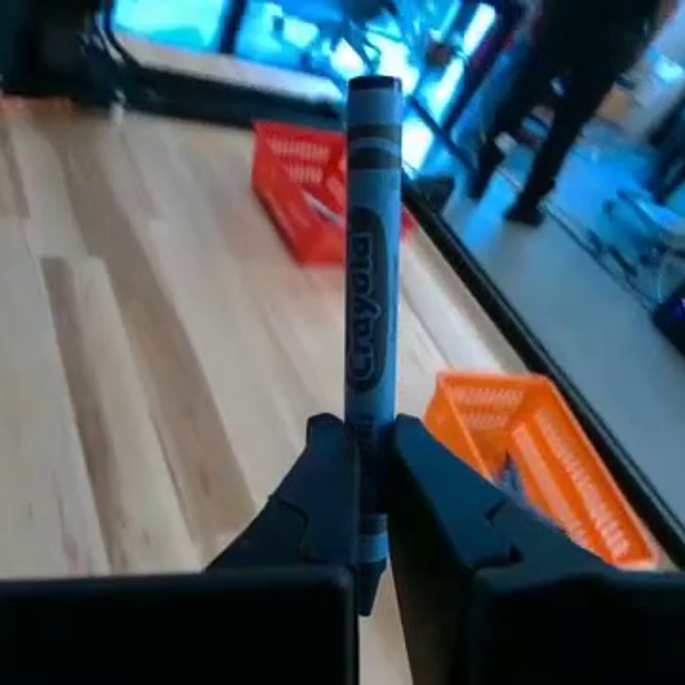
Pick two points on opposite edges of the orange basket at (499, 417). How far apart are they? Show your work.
Actual size: about 16.2 cm
Opposite edges: (443, 373), (641, 521)
Size in pixels = sqrt((641 - 443)^2 + (521 - 373)^2) = 247 px
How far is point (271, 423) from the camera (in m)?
0.413
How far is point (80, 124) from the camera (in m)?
0.565
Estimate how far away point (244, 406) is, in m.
0.414
